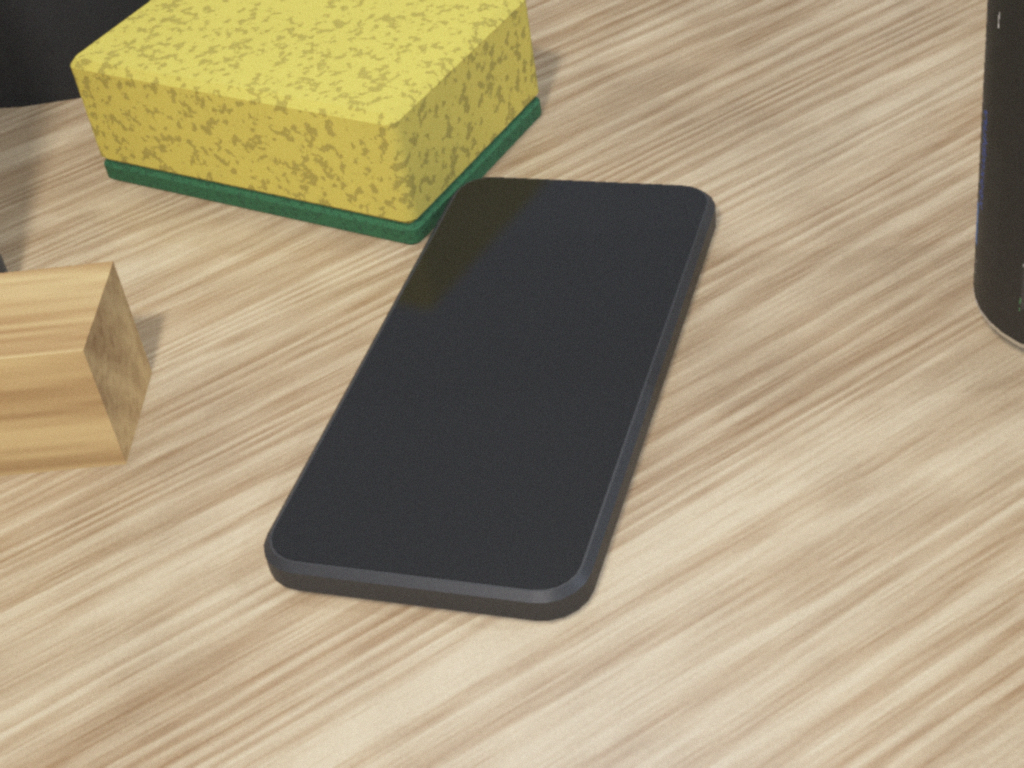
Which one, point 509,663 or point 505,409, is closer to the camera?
point 509,663

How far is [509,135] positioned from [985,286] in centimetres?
14.5

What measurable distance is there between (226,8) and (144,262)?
7.7 centimetres

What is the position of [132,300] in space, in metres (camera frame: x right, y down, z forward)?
(-0.096, -0.021, 0.423)

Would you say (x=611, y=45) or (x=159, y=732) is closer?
(x=159, y=732)

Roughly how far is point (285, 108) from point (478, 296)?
0.07 metres

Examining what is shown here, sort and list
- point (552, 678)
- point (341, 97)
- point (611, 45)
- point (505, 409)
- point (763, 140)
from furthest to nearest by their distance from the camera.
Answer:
point (611, 45), point (763, 140), point (341, 97), point (505, 409), point (552, 678)

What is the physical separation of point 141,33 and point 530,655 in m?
0.23

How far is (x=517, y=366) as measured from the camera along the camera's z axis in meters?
0.37

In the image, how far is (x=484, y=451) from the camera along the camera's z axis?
34.7 centimetres

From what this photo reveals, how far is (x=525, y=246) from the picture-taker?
0.40 m

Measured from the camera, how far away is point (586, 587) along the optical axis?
1.043 ft

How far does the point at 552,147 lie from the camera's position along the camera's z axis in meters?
0.45

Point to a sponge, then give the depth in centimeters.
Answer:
(313,104), 41.1 centimeters

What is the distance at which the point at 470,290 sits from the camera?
15.44 inches

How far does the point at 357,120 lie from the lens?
1.328 feet

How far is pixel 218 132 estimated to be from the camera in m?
0.43

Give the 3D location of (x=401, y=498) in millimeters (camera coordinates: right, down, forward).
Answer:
(-23, 23, 340)
